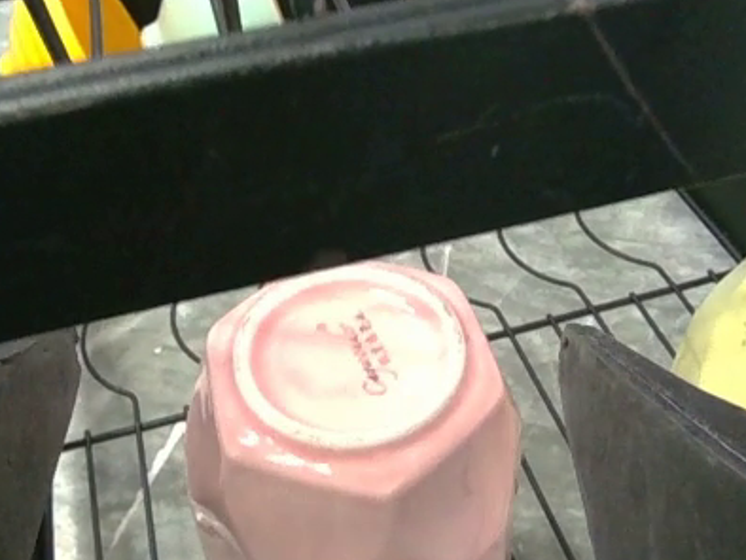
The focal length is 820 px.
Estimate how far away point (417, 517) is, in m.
0.157
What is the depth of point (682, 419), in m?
0.098
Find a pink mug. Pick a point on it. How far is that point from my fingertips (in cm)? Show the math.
Where the fingertips would meet: pixel (314, 343), depth ~ 14.9 cm
Pink mug: pixel (351, 419), depth ~ 15.8 cm
Ahead = object depth - fingertip depth = 15.8 - 14.9 = 0.9 cm
Right of the fingertips ~ 0.7 cm
Down from the fingertips ~ 1.6 cm
Distance = sqrt(ahead**2 + right**2 + down**2) = sqrt(0.9**2 + 0.7**2 + 1.6**2) = 2.0 cm
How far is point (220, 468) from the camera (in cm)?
16.1
